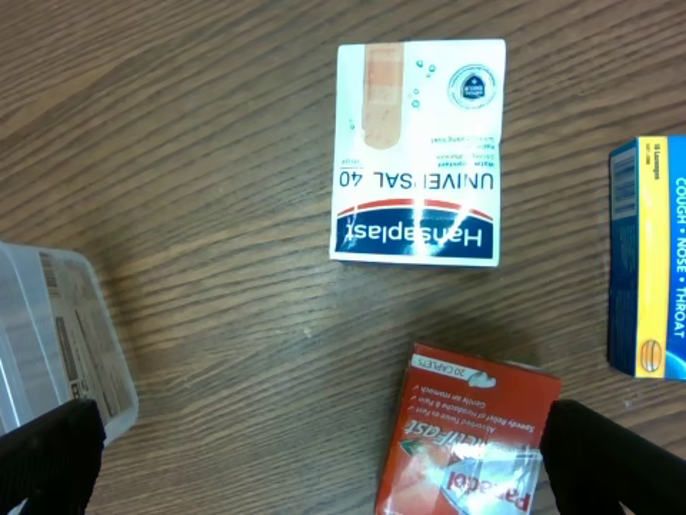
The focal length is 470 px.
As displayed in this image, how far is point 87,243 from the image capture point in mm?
274

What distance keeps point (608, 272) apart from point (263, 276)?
0.604 feet

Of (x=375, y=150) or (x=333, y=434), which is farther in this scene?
(x=333, y=434)

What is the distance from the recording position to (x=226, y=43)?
26.9 centimetres

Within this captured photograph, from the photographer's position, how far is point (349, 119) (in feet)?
0.741

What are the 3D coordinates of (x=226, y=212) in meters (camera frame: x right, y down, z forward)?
(-0.068, -0.026, 0.267)

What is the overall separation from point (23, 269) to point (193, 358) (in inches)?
4.03

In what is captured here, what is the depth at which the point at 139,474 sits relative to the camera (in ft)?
0.879

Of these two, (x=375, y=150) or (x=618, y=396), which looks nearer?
(x=375, y=150)

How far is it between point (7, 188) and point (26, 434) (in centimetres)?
27.3

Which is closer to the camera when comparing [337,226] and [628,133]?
[337,226]

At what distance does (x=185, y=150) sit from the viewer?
0.270 m

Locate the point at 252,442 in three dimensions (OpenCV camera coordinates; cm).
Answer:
(-5.2, 10.6, 26.2)

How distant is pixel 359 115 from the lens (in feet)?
0.739

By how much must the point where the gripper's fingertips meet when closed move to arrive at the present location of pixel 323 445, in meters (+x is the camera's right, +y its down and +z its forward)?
(-0.005, 0.071, 0.164)

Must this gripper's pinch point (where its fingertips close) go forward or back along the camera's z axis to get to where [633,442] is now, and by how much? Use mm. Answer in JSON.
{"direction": "back", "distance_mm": 21}

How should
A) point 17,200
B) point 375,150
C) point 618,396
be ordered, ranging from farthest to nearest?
1. point 17,200
2. point 618,396
3. point 375,150

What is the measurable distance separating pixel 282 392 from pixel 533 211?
0.170 m

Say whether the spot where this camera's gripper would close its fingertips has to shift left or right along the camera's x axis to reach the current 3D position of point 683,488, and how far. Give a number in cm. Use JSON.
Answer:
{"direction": "right", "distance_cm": 5.0}

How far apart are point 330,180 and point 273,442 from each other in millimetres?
152

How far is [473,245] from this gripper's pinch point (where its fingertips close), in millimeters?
145

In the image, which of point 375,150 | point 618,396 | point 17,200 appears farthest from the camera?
point 17,200

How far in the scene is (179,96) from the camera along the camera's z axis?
271mm

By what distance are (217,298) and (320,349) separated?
67 mm

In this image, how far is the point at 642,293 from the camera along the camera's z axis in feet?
0.721

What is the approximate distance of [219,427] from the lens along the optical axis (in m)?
0.264

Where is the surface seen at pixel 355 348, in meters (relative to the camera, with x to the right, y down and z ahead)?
(0.006, 0.050, 0.259)
